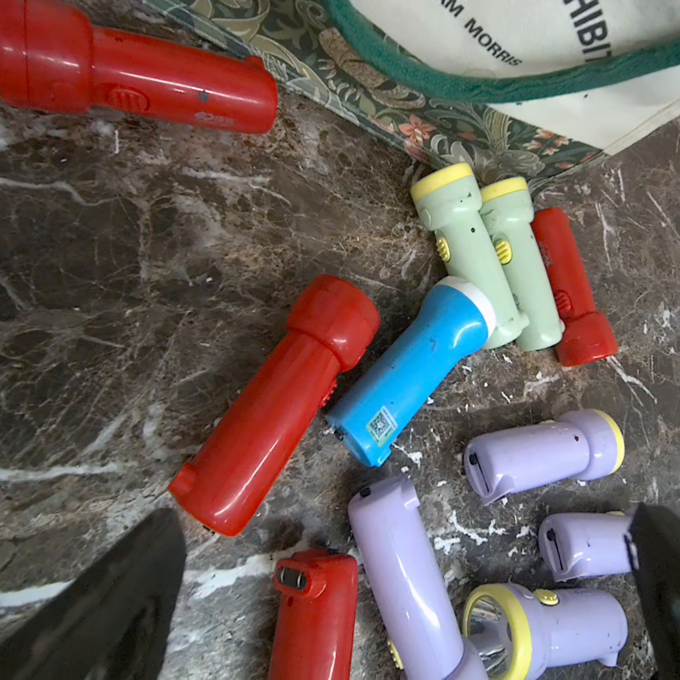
On a centred gripper, which side is a bumper pad against the lilac flashlight at pixel (521,458) least needed, right or left?
left
If a robot used the blue flashlight at pixel (454,324)'s position as its estimate of where the marble at pixel (39,280) is, which way would that estimate be off in the image, left or right?
right
Rotate the picture so its left edge becomes the top. Is the lilac flashlight at pixel (521,458) now above or below the marble at pixel (39,280)?
below
Judging sizes from this photo as if everything were the same distance away, would you overestimate or underestimate the size of the lilac flashlight at pixel (521,458) relative to the red flashlight at pixel (66,65)?
underestimate
If the image were rotated by four quarter turns, would the red flashlight at pixel (66,65) sit on the left or right?
left
After rotating the photo 90 degrees counterclockwise, is the red flashlight at pixel (66,65) higher or lower than the blue flashlight at pixel (454,324)?
lower
